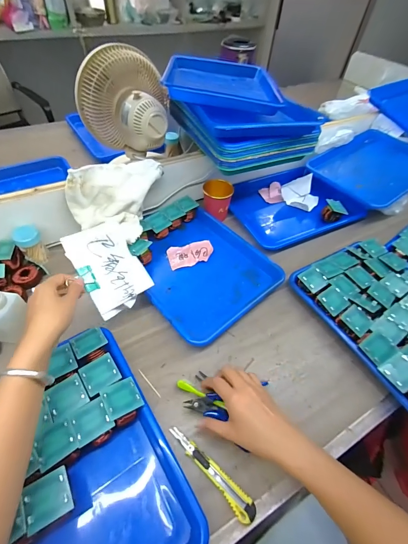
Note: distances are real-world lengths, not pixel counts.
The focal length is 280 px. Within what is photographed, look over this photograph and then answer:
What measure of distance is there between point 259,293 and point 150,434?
304mm

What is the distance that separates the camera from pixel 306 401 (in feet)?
1.444

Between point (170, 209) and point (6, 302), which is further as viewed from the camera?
point (170, 209)

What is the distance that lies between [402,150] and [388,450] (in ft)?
3.466

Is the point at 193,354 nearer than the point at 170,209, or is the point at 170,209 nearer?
the point at 193,354

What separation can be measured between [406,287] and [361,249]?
0.118 meters

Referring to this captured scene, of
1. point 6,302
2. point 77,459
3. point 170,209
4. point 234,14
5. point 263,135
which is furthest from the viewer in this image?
point 234,14

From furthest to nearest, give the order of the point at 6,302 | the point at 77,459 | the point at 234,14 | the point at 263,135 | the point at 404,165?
the point at 234,14
the point at 404,165
the point at 263,135
the point at 6,302
the point at 77,459

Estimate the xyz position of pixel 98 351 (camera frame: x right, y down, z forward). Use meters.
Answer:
(-0.161, 0.122, 0.421)

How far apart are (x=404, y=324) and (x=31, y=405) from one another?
1.869 ft

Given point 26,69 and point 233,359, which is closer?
point 233,359

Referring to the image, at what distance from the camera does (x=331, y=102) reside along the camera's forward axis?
121.3 cm

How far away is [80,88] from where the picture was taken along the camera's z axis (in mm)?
596

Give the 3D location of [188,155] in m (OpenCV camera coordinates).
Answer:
(-0.037, -0.285, 0.672)

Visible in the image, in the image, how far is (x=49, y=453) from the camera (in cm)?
33.5

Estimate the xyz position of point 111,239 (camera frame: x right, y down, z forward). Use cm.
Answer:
(-15.3, -5.4, 45.8)

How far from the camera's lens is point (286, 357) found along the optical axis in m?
0.482

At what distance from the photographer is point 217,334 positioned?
474 mm

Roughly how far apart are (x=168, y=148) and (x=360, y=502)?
0.897m

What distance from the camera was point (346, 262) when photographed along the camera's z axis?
0.570m

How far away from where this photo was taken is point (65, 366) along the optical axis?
1.320 feet

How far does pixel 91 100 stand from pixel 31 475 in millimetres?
668

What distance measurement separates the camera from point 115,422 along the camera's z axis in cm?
36.9
